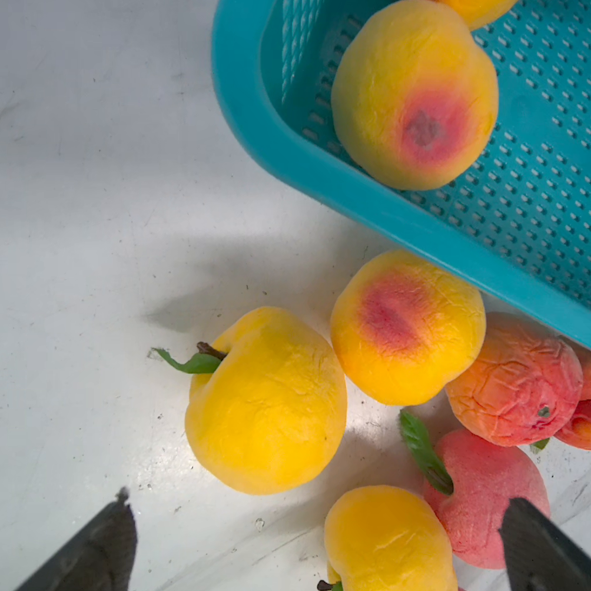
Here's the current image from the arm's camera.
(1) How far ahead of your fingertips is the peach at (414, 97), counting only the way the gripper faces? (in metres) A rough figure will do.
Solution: 0.11 metres
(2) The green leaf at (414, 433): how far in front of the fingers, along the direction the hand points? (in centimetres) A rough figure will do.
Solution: 13 centimetres
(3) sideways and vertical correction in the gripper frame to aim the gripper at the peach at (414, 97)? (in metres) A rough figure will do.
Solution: right by 0.04 metres; up by 0.08 metres
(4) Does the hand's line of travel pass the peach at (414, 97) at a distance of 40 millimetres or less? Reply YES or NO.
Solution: NO
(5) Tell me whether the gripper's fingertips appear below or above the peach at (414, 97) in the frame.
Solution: below
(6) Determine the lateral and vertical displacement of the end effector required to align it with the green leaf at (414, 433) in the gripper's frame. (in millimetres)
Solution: right by 71 millimetres; down by 106 millimetres
